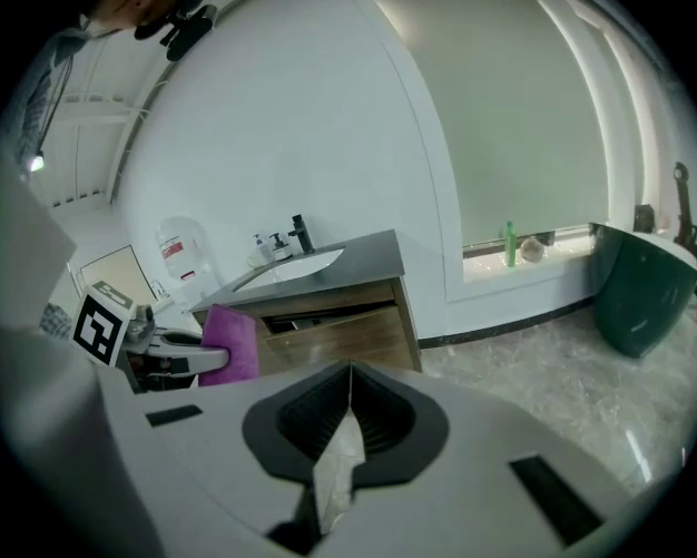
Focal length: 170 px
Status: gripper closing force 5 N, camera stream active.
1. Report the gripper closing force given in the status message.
The gripper closing force is 5 N.
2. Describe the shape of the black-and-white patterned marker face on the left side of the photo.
The marker face is square.
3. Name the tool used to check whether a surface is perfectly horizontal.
A spirit level
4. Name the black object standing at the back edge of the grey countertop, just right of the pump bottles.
It is a black tap.
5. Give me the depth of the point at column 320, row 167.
67.8cm
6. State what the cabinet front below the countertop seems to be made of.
Wood or wood-look board
